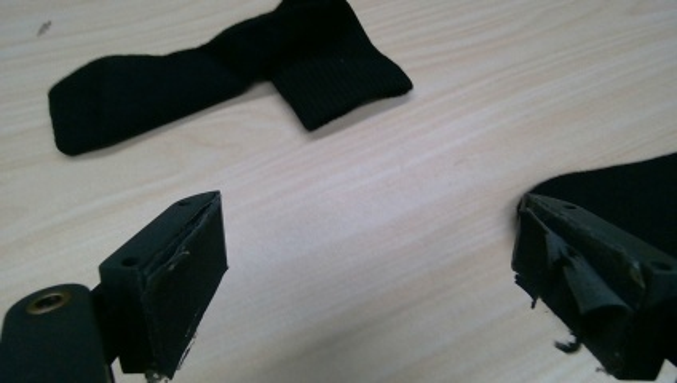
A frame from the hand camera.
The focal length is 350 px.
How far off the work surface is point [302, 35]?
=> About 0.02 metres
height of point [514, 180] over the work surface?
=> About 0.00 metres
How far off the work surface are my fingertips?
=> About 0.05 metres
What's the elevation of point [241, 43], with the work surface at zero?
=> About 0.02 metres
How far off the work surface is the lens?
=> About 0.15 metres
